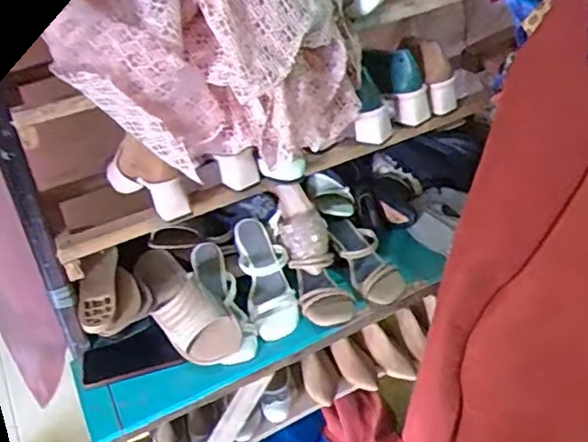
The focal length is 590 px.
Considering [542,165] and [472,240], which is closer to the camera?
[542,165]

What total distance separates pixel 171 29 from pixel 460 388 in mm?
845

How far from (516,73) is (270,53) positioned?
41.4 cm

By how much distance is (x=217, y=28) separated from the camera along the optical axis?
663mm

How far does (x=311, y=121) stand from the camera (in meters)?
0.851

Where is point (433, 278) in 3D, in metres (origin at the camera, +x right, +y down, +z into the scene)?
(0.247, 0.102, 1.036)

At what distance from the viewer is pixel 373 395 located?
1.351 metres

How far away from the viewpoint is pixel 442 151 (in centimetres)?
113.5

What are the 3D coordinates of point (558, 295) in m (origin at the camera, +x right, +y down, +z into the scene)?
(0.413, 0.117, 0.917)

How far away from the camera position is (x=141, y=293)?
3.116 feet

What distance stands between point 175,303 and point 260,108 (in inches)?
14.20

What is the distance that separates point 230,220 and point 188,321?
221 millimetres

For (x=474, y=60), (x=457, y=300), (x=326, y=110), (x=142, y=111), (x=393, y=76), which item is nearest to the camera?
(x=142, y=111)

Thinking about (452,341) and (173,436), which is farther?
(173,436)

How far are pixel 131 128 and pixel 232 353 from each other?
39.1 cm

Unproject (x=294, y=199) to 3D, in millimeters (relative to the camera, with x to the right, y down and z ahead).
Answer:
(1, -39, 1044)

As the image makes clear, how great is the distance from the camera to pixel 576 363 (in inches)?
37.50

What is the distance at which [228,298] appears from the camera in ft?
3.313

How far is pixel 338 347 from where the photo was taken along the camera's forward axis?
132.4 centimetres

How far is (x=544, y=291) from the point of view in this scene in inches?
36.48

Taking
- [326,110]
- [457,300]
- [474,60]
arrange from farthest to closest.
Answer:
[474,60], [457,300], [326,110]

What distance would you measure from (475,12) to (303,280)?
0.761m

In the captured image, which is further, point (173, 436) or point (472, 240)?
point (173, 436)
